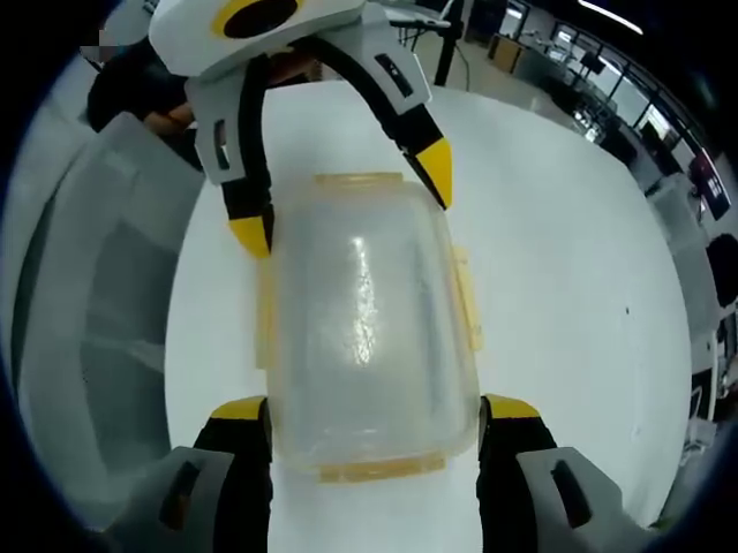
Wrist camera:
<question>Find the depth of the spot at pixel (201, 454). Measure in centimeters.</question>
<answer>~4.7 cm</answer>
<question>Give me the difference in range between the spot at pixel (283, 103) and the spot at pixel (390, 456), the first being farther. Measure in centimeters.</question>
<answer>~20.0 cm</answer>
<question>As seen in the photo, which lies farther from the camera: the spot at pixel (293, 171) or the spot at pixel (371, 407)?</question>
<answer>the spot at pixel (293, 171)</answer>
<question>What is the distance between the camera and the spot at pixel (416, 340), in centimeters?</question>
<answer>~14.6 cm</answer>
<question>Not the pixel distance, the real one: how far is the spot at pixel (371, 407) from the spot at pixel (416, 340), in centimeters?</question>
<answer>~4.9 cm</answer>
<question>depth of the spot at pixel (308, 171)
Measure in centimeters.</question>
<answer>~25.0 cm</answer>
